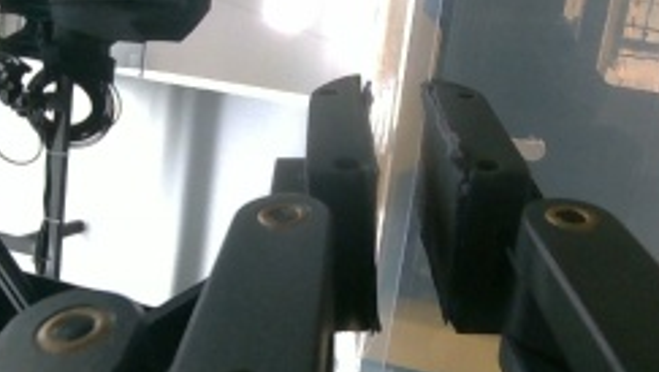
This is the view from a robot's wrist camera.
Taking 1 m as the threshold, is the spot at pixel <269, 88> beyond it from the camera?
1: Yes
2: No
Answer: 1
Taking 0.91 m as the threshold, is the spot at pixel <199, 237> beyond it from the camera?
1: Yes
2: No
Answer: 1
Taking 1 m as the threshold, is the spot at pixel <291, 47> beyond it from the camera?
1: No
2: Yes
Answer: 2
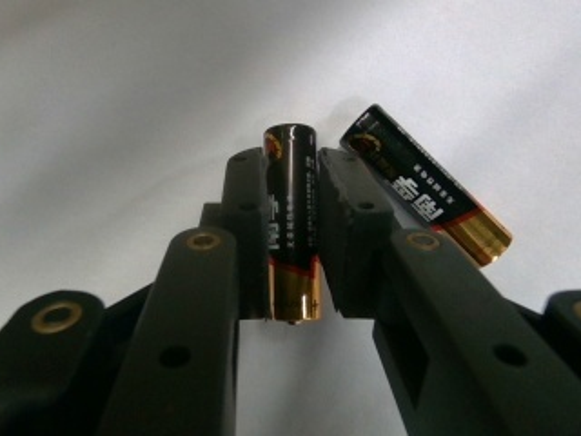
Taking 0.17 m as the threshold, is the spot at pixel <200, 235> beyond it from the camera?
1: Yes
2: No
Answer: 2
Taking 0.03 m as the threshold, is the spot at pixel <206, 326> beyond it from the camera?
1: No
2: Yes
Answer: 2
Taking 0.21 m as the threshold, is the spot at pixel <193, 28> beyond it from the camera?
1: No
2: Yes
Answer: 1
